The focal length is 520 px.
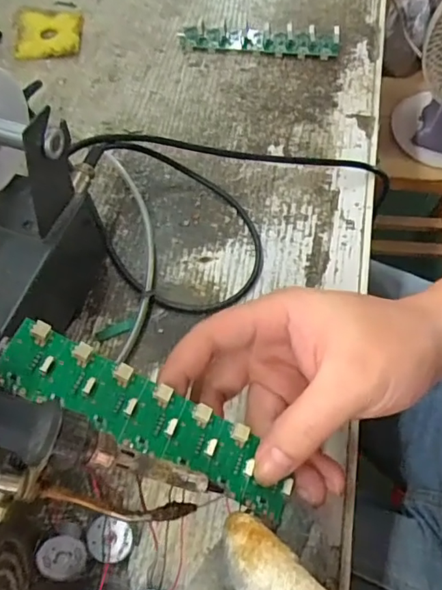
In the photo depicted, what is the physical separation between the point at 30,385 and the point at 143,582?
0.428 feet

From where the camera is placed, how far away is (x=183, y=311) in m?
0.34

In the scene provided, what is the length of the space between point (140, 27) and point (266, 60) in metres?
0.12

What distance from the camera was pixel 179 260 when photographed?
14.19 inches

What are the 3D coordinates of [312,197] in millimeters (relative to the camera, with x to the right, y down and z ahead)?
(68, -72, 384)

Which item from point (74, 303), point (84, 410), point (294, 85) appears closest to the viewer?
point (84, 410)

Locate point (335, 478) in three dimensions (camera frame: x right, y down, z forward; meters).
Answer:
(0.052, 0.084, 0.241)

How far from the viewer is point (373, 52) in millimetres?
452

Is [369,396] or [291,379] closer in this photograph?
[369,396]

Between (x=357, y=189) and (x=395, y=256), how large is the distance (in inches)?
28.22

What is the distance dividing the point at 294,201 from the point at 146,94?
158 millimetres

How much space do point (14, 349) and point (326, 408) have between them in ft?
0.44

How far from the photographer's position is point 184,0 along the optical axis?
48.4 cm

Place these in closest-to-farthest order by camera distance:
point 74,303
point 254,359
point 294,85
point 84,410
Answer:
point 84,410 → point 254,359 → point 74,303 → point 294,85

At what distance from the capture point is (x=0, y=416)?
6.86 inches

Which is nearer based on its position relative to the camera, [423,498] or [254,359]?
[254,359]

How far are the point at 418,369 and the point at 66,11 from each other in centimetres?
44.1

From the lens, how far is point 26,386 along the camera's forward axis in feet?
0.71

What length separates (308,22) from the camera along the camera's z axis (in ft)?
1.55

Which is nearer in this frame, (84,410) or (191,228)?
(84,410)

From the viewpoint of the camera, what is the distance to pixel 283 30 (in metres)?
0.47

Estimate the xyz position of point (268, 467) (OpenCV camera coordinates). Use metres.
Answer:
(0.021, 0.075, 0.228)

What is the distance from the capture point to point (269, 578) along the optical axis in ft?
0.60
